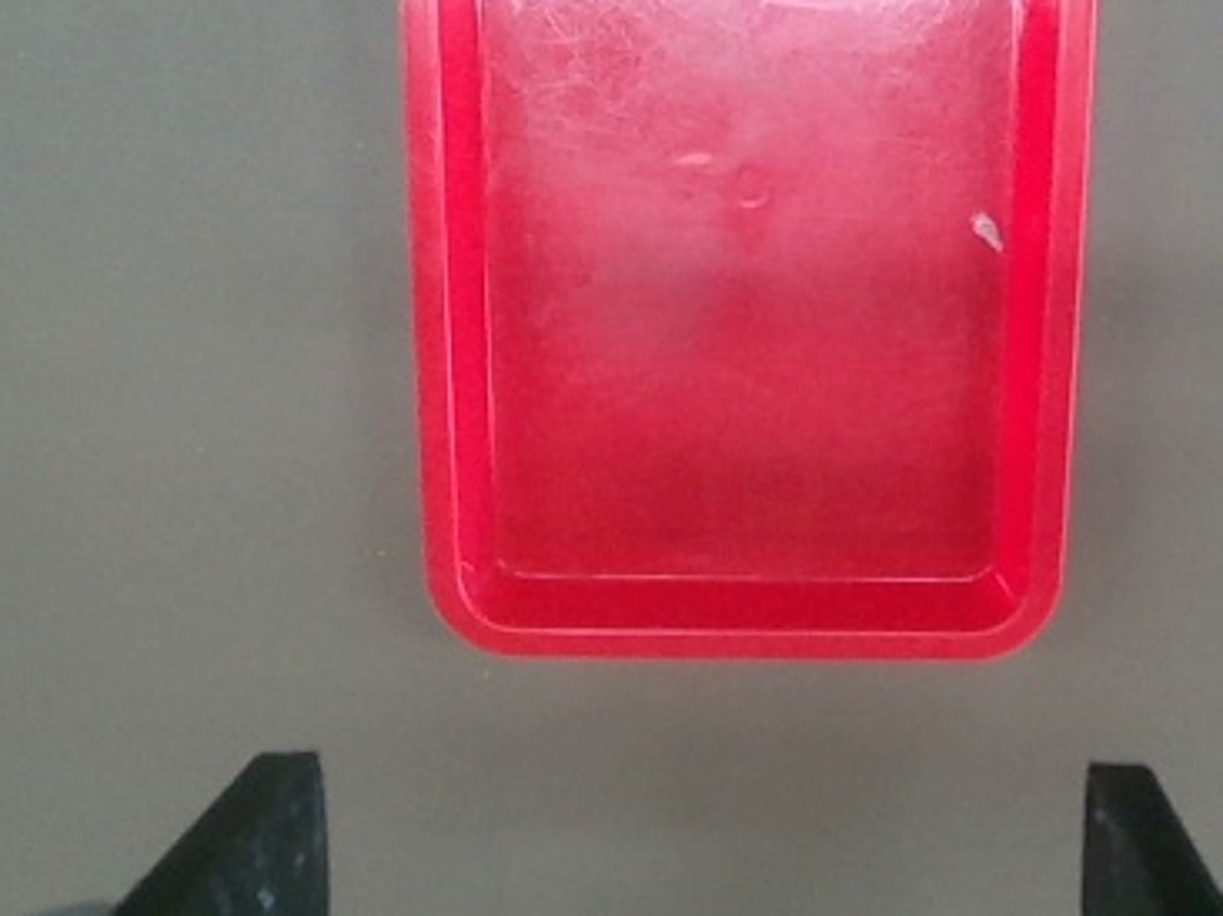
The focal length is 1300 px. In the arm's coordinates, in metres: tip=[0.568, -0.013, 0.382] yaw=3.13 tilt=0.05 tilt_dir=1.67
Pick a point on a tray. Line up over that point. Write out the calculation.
Tray: pixel (753, 81)
Where the gripper would land: (763, 313)
Offset right in the picture ~ -0.003 m
Offset up in the picture ~ 0.095 m
Picture right, in the arm's axes = (cos(yaw), sin(yaw)) = (cos(3.13), sin(3.13)) = (-1.000, 0.012)
Picture up, in the arm's axes = (-sin(yaw), cos(yaw)) = (-0.012, -1.000)
Move = offset right * picture right + offset up * picture up = -0.003 * (-1.000, 0.012) + 0.095 * (-0.012, -1.000) = (0.002, -0.095) m
New position = tip + move = (0.568, -0.013) + (0.002, -0.095) = (0.570, -0.108) m
Distance to move = sqrt(0.002**2 + (-0.095)**2) = 0.095 m
Already lined up (within 0.02 m)? 0.095 >= 0.02, so no
